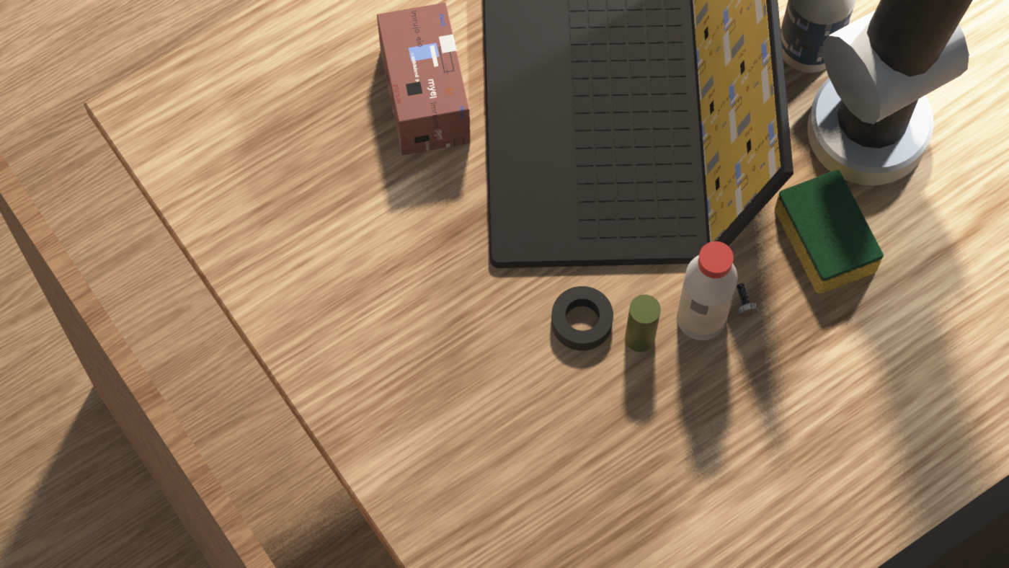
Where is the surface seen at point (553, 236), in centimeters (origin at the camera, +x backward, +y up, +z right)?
(-194.0, 4.5, 4.6)

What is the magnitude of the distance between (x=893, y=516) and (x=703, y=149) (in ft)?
1.29

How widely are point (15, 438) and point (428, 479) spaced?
34.84 inches

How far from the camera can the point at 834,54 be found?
6.068 feet

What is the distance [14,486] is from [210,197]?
73.3cm

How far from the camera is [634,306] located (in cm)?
184.7

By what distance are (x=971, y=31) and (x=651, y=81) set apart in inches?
12.95

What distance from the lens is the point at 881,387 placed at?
1.90 meters

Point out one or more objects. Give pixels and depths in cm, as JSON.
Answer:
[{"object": "laptop", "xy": [630, 127], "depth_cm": 198.3}, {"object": "cylinder", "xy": [642, 323], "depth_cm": 184.1}]

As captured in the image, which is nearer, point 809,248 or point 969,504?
point 969,504

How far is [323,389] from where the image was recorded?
189.2cm

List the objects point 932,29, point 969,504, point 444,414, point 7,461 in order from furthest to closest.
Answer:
point 7,461 > point 444,414 > point 932,29 > point 969,504

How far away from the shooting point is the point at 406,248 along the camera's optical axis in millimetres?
1948

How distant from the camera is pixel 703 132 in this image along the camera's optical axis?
1.97 meters

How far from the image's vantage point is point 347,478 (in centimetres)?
185.9

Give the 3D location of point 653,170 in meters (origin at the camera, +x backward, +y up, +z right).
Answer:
(-1.967, 0.109, 0.143)

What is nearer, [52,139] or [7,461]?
[7,461]

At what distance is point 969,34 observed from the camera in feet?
6.69
